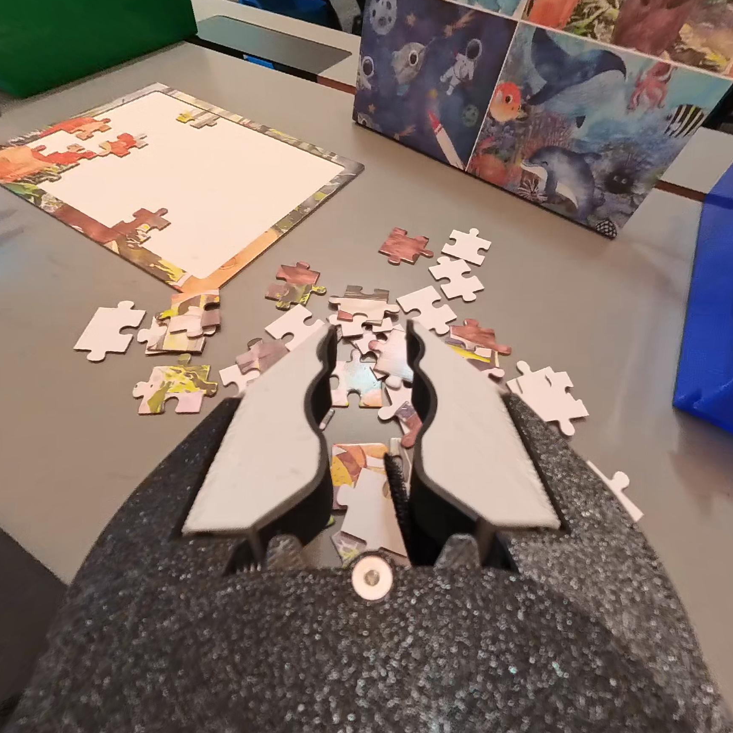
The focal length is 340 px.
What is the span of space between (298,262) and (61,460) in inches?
7.37

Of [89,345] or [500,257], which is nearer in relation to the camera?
[89,345]

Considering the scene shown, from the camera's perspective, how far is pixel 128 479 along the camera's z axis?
18.2cm

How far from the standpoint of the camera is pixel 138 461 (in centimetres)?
18.7

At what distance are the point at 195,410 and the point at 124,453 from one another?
0.131 ft

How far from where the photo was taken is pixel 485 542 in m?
0.06

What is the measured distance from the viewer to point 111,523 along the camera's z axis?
65 mm

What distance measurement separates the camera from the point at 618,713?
0.04 meters

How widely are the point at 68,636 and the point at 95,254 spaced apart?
0.980 ft

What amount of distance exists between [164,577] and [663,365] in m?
0.29

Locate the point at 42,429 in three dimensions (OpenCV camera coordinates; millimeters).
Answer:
(-178, 34, 195)

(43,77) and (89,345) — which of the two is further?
(43,77)

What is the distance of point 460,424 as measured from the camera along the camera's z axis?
8.3 centimetres

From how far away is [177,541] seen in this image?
6.2cm

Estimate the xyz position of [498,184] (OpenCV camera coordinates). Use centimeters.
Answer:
(12.7, -17.6, 32.2)

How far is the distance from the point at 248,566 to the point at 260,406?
3.8 centimetres

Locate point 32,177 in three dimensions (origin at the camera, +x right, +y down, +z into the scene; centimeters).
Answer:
(-29.7, -16.9, 31.1)

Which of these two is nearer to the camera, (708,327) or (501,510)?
(501,510)

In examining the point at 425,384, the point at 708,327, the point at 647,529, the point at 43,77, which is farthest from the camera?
the point at 43,77

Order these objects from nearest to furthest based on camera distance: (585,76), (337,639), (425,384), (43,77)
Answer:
(337,639), (425,384), (585,76), (43,77)

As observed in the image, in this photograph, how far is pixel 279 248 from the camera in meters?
0.28

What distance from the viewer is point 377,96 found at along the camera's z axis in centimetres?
34.9

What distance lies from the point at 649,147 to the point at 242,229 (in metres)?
0.32
